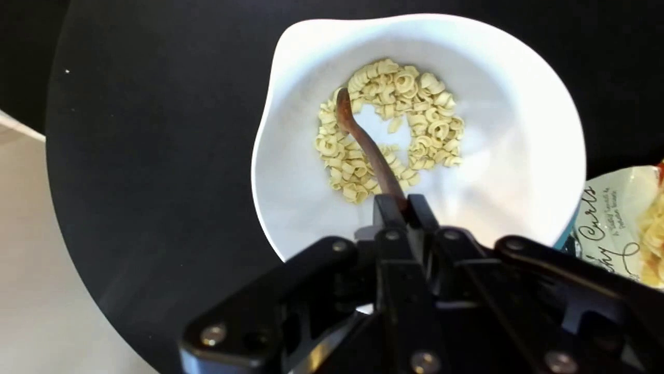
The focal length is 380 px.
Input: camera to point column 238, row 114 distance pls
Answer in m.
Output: 0.453 m.
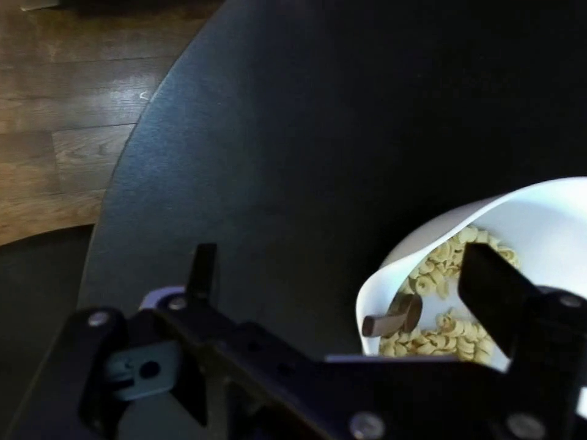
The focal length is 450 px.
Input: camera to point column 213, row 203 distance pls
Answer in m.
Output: 0.405 m.
